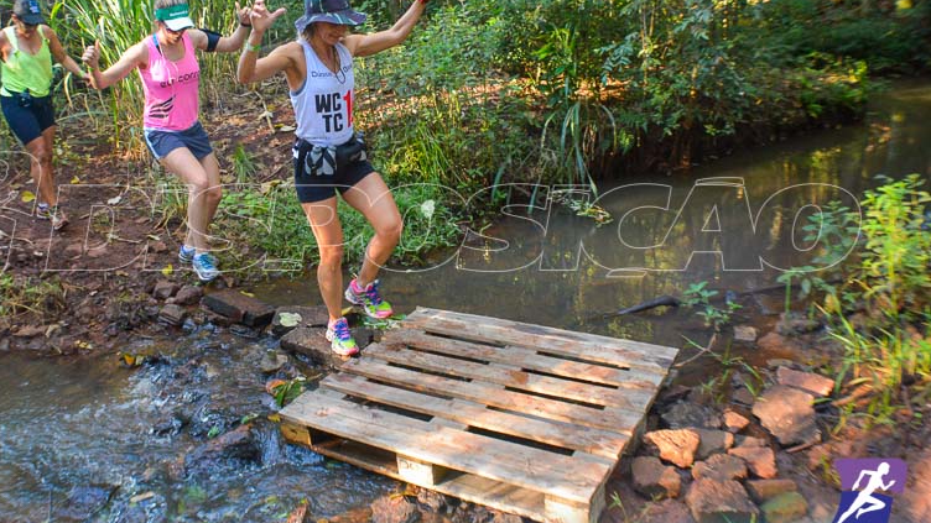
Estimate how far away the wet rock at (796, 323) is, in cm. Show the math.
Endpoints: (776, 323), (822, 325)
True size ≈ 25.5 cm
Size in the image = √((822 − 776)² + (325 − 323)²) = 46 px
Focal length ≈ 740 px
Distance from the camera = focal length × true size / size in the image = 740 × 25.5 / 46 = 410.2 cm
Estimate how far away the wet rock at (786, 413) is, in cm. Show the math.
Endpoints: (753, 414), (816, 414)
True size ≈ 27.5 cm
Size in the image = 816 − 753 = 63 px
Distance from the camera = focal length × true size / size in the image = 740 × 27.5 / 63 = 323.0 cm
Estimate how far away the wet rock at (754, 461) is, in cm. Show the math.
Endpoints: (728, 453), (775, 453)
True size ≈ 18.7 cm
Size in the image = 775 − 728 = 47 px
Distance from the camera = focal length × true size / size in the image = 740 × 18.7 / 47 = 294.4 cm
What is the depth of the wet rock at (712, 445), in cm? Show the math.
Endpoints: (699, 444), (732, 444)
True size ≈ 14.0 cm
Size in the image = 732 − 699 = 33 px
Distance from the camera = focal length × true size / size in the image = 740 × 14.0 / 33 = 313.9 cm
